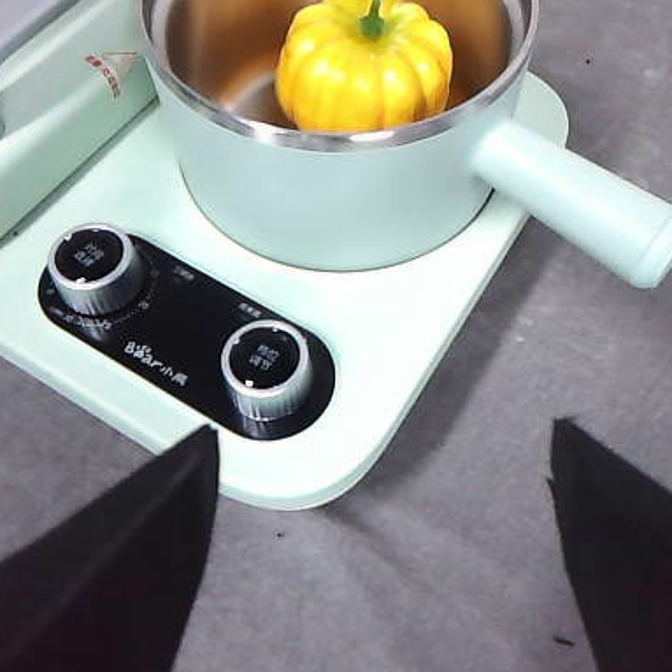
Give the straight-line distance between the steamer and the tool tip.
1: 8.7 centimetres 2: 39.2 centimetres 3: 4.1 centimetres 4: 18.5 centimetres
4
By how much should the gripper move forward to bring its tips level with the dials?
1: 15.4 centimetres 2: 26.0 centimetres
1
Could you work out how far sideways the hand must move to line up with the dials?
1: right: 4.4 centimetres 2: left: 4.4 centimetres
2
